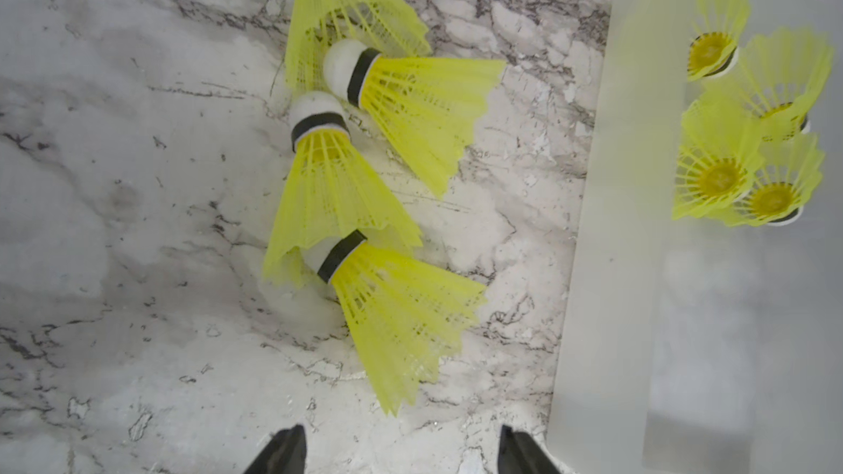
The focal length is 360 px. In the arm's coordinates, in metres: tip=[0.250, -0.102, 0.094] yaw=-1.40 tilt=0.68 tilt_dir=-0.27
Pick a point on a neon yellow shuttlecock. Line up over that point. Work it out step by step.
Neon yellow shuttlecock: pixel (424, 97)
Spot straight below the gripper: (343, 376)
Error right in the picture ≈ 0.027 m
Error up in the picture ≈ 0.118 m
Picture right, in the arm's axes = (cos(yaw), sin(yaw)) = (cos(-1.40), sin(-1.40)) = (0.170, -0.985)
Picture up, in the arm's axes = (-sin(yaw), cos(yaw)) = (0.985, 0.170)
Move = error right × picture right + error up × picture up = 0.027 × (0.170, -0.985) + 0.118 × (0.985, 0.170) = (0.121, -0.007) m
New position = tip + move = (0.250, -0.102) + (0.121, -0.007) = (0.371, -0.109) m
Length of the move = √(0.121² + (-0.007)²) = 0.121 m
Lined up before moving (within 0.02 m)? 0.121 ≥ 0.02, so no
